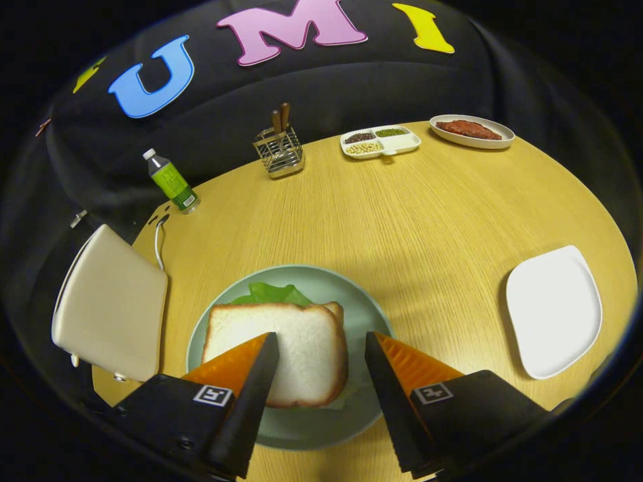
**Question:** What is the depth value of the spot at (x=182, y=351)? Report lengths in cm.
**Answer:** 20.8 centimeters

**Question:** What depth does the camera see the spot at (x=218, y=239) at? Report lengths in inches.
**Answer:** 13.9 inches

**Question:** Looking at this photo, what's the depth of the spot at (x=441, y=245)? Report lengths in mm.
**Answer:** 216 millimeters

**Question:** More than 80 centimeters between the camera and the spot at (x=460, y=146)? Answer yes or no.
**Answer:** no

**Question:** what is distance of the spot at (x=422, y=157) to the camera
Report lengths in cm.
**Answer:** 34.8 centimeters

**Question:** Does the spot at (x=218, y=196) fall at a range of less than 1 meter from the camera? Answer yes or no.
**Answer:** yes

